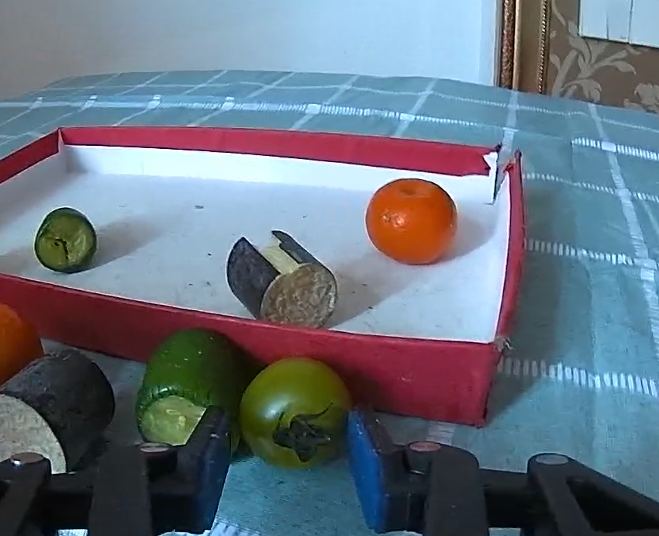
<question>The red tray at pixel (310, 344) or pixel (36, 317): which one is nearer the camera?</question>
<answer>the red tray at pixel (310, 344)</answer>
<question>I want the one farther from the camera, pixel (633, 299) or pixel (166, 390).</question>
<answer>pixel (633, 299)</answer>
<question>What's the camera depth reading for pixel (605, 434)? No need to be exact.</question>
<answer>about 18 centimeters</answer>
<question>From the camera, how far is pixel (547, 357)? No need to be exact.</question>
<answer>about 22 centimeters</answer>
<question>how far away is pixel (302, 275) from the camera in this shot
No need to be exact.</question>
<answer>about 22 centimeters</answer>
